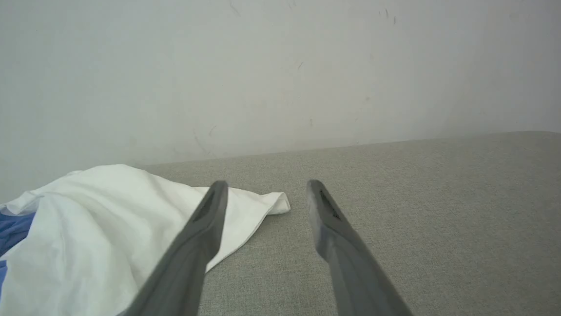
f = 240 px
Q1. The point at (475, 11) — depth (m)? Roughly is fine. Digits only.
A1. 0.47

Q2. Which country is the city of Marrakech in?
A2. Marrakech is in Morocco.

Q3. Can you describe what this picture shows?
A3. Two dark gripper fingers reach over a grey textured surface where white cloth and a bit of blue fabric lie on the left, with a pale, marked wall behind.

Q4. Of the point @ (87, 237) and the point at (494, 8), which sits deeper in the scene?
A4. point at (494, 8)

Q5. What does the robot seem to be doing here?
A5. It seems to be handling or getting ready to handle some fabric, though the gripper isn't clearly holding anything.

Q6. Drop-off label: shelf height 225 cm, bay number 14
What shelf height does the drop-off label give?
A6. The label gives a shelf height of 225 cm.

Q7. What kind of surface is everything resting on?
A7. It's a grey, textured surface that looks like fabric or carpet.

